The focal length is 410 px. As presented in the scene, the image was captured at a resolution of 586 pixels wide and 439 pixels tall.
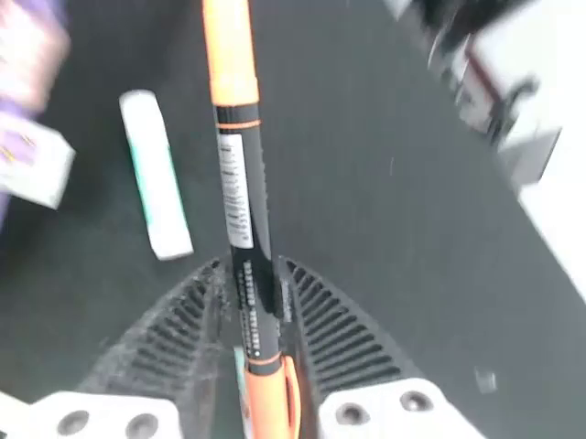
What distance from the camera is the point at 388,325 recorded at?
29.5cm

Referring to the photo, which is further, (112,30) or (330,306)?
(112,30)

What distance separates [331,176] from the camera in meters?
0.304

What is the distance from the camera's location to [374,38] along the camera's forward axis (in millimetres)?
358

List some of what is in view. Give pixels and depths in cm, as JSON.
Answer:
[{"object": "orange-and-black pen", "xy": [240, 219], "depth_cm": 12.3}]

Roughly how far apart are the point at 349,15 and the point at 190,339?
0.330 meters

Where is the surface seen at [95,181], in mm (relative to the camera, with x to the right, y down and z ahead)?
(-106, -19, 231)

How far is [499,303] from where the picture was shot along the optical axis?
0.351 m

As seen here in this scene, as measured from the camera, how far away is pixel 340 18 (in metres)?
0.345

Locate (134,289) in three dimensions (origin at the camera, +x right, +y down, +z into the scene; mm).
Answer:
(-84, 40, 226)

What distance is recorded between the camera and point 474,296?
0.340 m

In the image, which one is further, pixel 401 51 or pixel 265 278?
pixel 401 51

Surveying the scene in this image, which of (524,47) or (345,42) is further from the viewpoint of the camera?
(524,47)

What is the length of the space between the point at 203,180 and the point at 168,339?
0.172 m

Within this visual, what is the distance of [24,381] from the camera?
0.649ft

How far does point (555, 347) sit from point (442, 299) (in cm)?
13.8

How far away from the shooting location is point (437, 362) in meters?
0.306

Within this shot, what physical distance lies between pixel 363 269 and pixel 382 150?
100 mm
